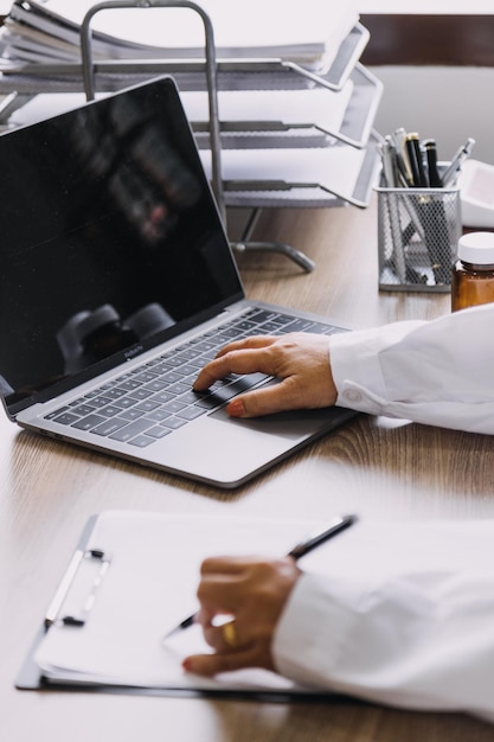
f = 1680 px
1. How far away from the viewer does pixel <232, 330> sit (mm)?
Roughly 1455 millimeters from the viewpoint.
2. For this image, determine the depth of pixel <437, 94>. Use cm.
Pixel <437, 94> sits about 195.5 centimeters away.
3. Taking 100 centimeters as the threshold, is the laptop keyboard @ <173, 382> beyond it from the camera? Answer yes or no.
yes
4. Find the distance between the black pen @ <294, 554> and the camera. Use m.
That's 1.030 meters.
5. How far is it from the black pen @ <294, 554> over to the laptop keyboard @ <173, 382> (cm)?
Roughly 35.1 centimeters in a straight line.
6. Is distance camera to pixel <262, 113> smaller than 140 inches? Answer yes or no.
yes
